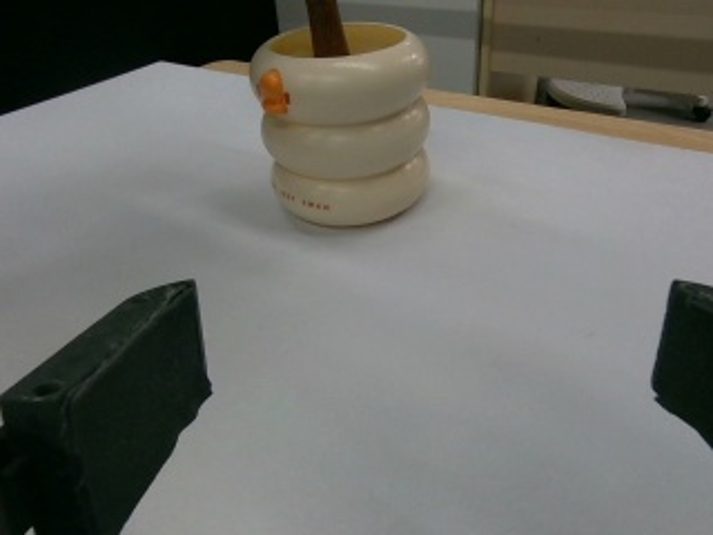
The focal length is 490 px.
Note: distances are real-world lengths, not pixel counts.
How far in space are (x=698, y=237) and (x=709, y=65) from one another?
3.906 feet

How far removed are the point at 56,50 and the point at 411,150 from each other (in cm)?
97.8

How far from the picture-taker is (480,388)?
0.198 m

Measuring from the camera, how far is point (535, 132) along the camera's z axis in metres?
0.391

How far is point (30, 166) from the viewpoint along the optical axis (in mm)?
413

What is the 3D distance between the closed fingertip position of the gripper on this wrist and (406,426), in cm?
9.5

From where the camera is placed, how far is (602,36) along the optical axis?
1225 mm

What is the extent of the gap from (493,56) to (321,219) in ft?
4.437

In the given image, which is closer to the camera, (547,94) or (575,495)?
(575,495)

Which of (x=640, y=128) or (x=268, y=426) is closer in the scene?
(x=268, y=426)

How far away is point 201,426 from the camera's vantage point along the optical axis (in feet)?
0.648

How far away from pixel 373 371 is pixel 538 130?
281 millimetres

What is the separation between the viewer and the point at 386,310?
0.787ft

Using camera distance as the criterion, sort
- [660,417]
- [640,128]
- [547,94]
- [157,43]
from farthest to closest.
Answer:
[547,94], [157,43], [640,128], [660,417]

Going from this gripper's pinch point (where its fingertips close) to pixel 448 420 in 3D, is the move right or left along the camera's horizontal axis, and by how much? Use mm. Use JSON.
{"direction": "right", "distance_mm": 21}

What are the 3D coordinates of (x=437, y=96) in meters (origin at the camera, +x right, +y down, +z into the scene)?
(0.087, -0.180, 0.507)

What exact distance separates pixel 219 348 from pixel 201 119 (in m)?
0.311

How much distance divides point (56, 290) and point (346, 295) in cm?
16.2

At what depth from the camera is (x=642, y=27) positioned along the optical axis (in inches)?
45.64

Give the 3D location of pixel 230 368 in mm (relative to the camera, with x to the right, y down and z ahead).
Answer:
(-56, 45, 220)

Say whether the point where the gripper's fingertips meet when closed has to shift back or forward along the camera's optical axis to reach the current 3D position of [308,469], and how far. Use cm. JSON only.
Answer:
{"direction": "forward", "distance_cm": 6.7}

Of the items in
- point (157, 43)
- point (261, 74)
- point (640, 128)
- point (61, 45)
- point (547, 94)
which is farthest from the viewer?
point (547, 94)

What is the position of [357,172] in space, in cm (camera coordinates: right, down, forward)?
(0.1, -5.3, 27.4)

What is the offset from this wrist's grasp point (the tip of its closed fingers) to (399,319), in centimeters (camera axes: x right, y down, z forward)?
(0.6, 1.9, 12.3)

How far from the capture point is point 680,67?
116.2 cm

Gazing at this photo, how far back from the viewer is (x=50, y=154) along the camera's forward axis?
16.90 inches

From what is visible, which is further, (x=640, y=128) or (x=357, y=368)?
(x=640, y=128)
